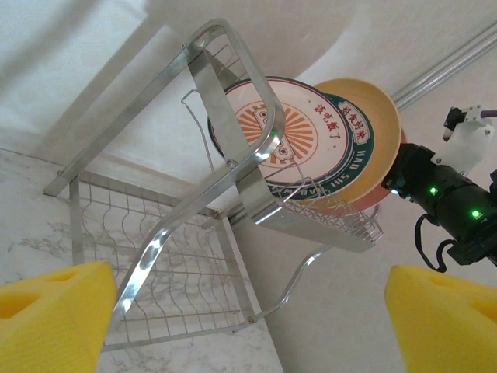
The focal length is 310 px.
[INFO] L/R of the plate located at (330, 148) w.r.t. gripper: right
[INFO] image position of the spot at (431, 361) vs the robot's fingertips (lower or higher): lower
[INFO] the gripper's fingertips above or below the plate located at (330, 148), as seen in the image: below
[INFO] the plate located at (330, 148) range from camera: 378 millimeters
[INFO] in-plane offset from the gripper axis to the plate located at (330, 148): right: 97 millimeters / down: 74 millimeters
